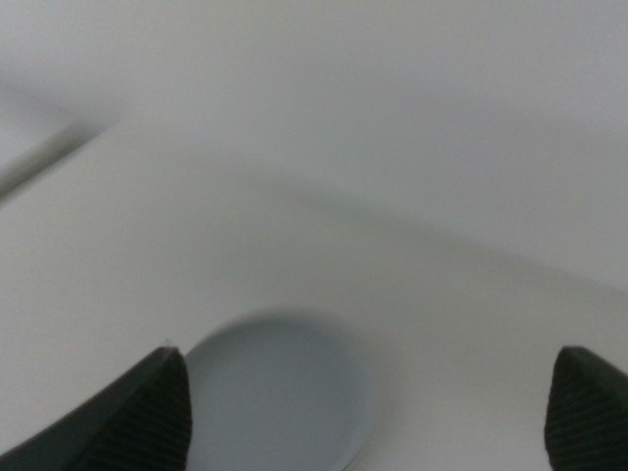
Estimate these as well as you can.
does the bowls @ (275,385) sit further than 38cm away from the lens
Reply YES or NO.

YES

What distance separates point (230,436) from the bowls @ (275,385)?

6.1cm

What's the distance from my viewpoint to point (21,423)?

53.5cm

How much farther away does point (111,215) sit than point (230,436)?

23.8cm

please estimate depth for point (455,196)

62.5cm

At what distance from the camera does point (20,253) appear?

70.3cm

